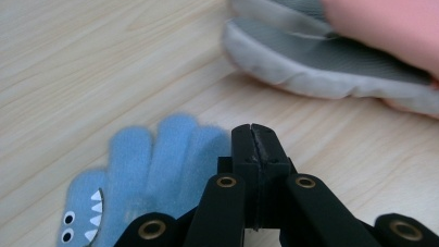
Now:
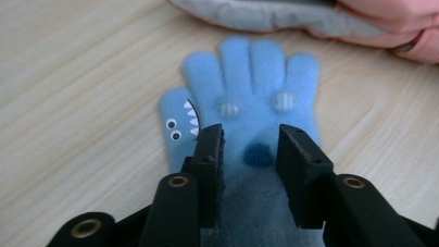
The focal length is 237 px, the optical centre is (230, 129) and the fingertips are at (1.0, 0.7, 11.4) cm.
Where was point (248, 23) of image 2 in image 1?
[322, 92]
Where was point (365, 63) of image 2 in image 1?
out of view
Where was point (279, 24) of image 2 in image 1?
[356, 94]
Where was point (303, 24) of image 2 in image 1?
[386, 97]
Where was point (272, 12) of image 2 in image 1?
[354, 85]
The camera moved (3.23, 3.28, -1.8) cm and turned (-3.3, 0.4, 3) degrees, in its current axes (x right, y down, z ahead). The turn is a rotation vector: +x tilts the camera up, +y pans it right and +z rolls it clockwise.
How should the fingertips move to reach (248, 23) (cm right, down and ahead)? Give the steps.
Match in image 1: (322, 92)
Lens distortion: small
With the camera's turn undone = (322, 92) rotated by (3.3, -0.4, -3) degrees = (319, 73)
Parallax in x = 319 - 248 = 71 px
Pixels from centre = 319 - 230 = 89 px
Depth = (focal length * move right - pixels from centre * move ahead) / parallax = (237 * 3.23 - 89 * (-1.8)) / 71 = (765.51 - (-160.2)) / 71 = 925.71 / 71 = 13.0 cm
Right of the camera = (x - centre x) * depth / focal length = (248 - 230) * 13.0 / 237 = 1.0 cm
Down from the camera = (y - centre y) * depth / focal length = (23 - 129) * 13.0 / 237 = -5.8 cm
From the fingertips = (right, down, depth) - fingertips = (1.0, -5.8, 13.0) - (1.0, 0.7, 11.4) = (0.0, -6.5, 1.6) cm
Would the fingertips close on that exact spot? no
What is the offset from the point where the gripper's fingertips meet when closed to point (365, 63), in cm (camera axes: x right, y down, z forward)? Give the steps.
Match in image 1: out of view, so can't triangulate
Depth by eye: about 14.2 cm
Right of the camera = (x - centre x) * depth / focal length = (365 - 230) * 14.2 / 237 = 8.1 cm
Down from the camera = (y - centre y) * depth / focal length = (63 - 129) * 14.2 / 237 = -4.0 cm
From the fingertips = (right, down, depth) - fingertips = (8.1, -4.0, 14.2) - (1.0, 0.7, 11.4) = (7.1, -4.7, 2.8) cm
Would the fingertips close on that exact spot? no
